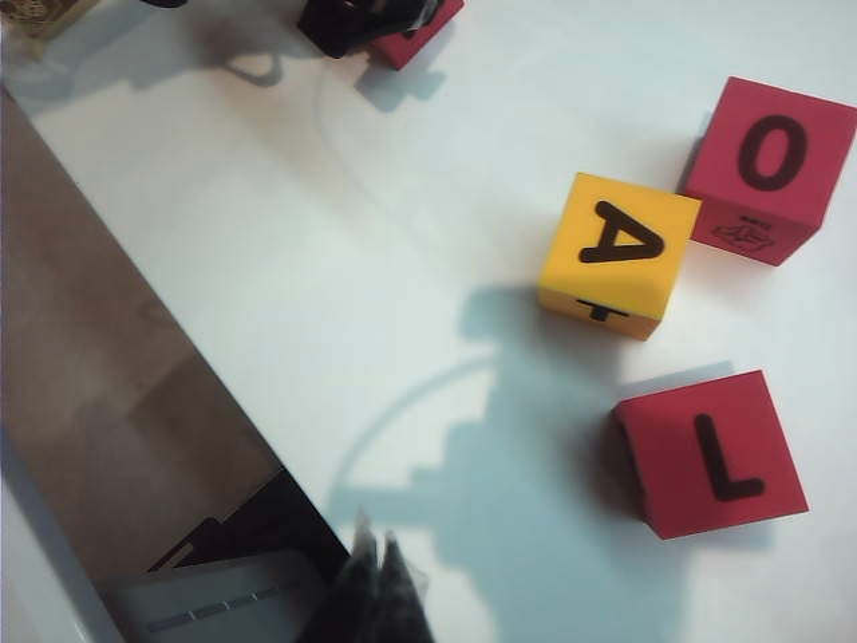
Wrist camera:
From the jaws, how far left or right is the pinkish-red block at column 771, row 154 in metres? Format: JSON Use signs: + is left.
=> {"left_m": -0.134}
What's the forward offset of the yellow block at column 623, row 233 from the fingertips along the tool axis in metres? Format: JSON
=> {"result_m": 0.162}
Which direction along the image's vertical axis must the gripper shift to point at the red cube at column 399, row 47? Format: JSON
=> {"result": "up"}
